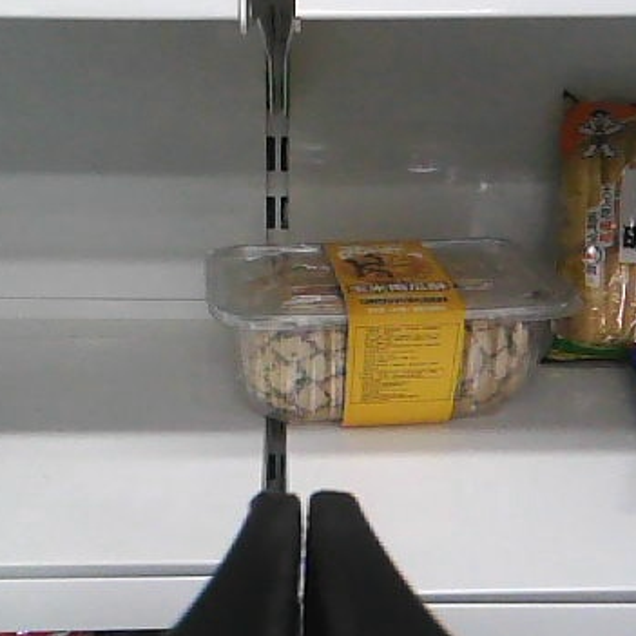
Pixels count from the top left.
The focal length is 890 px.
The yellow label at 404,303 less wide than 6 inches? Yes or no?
yes
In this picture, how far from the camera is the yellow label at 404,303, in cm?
around 55.5 centimeters
